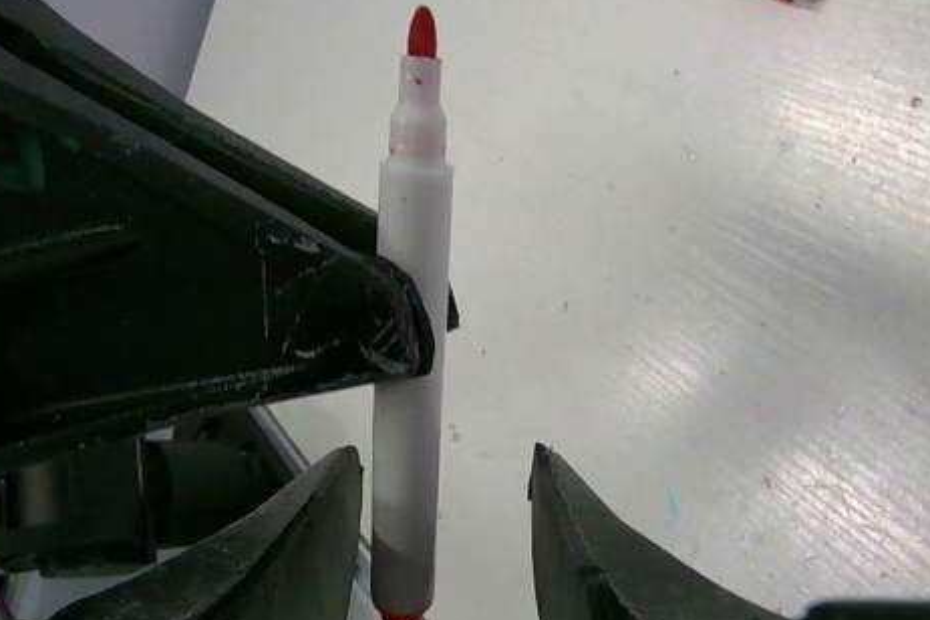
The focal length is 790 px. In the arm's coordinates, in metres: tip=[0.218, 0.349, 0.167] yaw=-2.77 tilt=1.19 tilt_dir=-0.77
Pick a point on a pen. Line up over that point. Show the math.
Pen: at (417, 178)
Going straight down, the gripper lands at: (442, 468)
Error right in the image ≈ 0.044 m (measured in the arm's xy plane; from this camera angle, the point appears left of the landing spot)
Error up in the image ≈ 0.033 m
Image right, in the arm's axes = (cos(yaw), sin(yaw)) = (cos(-2.77), sin(-2.77)) = (-0.932, -0.363)
Image up, in the arm's axes = (-sin(yaw), cos(yaw)) = (0.363, -0.932)
Move = error right * image right + error up * image up = 0.044 * (-0.932, -0.363) + 0.033 * (0.363, -0.932) = (-0.029, -0.047) m
New position = tip + move = (0.218, 0.349) + (-0.029, -0.047) = (0.189, 0.302) m
Distance to move = sqrt((-0.029)^2 + (-0.047)^2) = 0.055 m
Lined up before moving (within 0.02 m)? 0.055 >= 0.02, so no
